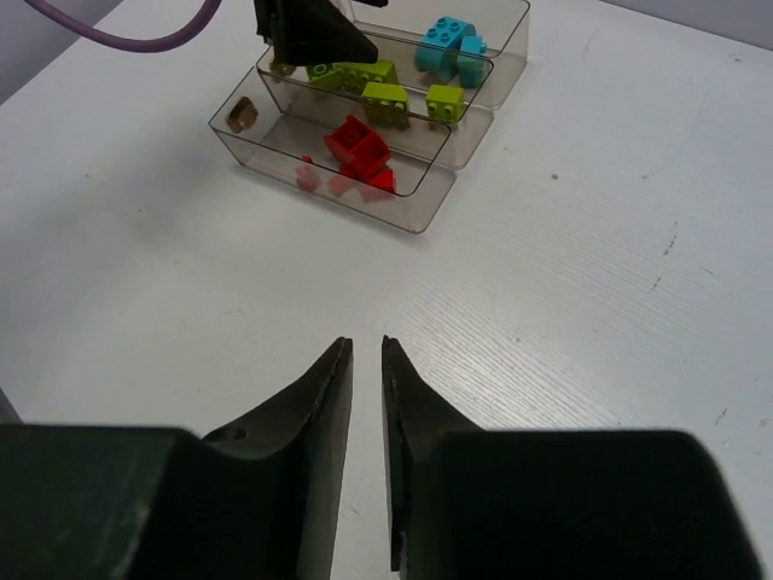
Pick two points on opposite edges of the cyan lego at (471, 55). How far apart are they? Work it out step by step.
Physical size ≈ 4.8 cm
Edge pixels: (471, 36), (471, 87)
Size in the image = 87 - 36 = 51 px
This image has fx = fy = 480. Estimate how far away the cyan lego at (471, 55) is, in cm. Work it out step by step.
Depth = focal length · physical size / size in the image = 480 · 4.8 / 51 = 45.2 cm
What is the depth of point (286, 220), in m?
0.47
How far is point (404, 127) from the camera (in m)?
0.45
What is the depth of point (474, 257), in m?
0.41
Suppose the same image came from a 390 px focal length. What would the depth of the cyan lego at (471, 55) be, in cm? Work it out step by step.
Depth = focal length · physical size / size in the image = 390 · 4.8 / 51 = 36.7 cm
